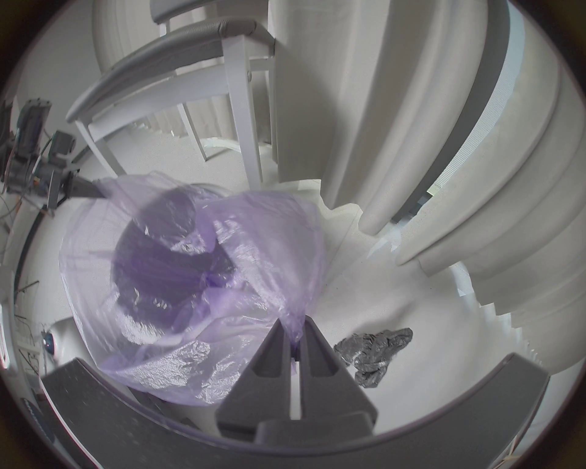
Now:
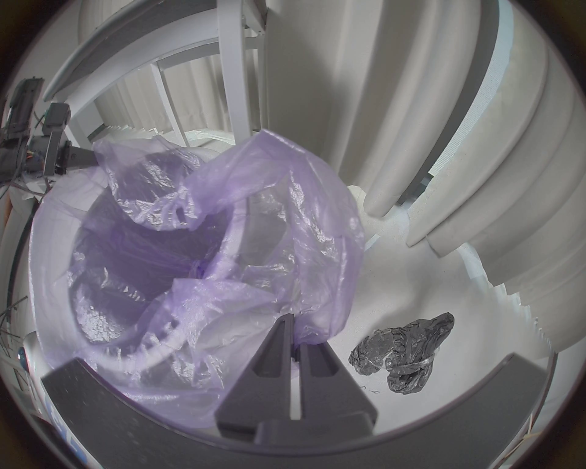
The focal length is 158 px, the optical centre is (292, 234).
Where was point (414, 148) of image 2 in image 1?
[402, 181]
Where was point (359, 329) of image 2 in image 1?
[342, 333]
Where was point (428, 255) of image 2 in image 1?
[416, 273]
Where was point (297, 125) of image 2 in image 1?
[303, 148]
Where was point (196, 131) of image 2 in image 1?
[212, 139]
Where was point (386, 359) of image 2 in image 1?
[355, 357]
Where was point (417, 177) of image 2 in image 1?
[409, 201]
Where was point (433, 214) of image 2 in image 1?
[419, 238]
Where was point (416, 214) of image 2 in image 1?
[407, 234]
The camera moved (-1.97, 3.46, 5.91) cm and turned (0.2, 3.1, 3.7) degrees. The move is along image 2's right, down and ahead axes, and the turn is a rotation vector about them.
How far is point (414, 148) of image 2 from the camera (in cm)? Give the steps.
Same point in image 1: (402, 181)
Lens distortion: too large to triangulate
Depth by eye: about 20.8 cm
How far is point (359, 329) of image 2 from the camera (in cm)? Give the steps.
Same point in image 1: (342, 333)
Lens distortion: too large to triangulate
Depth by eye: about 27.1 cm
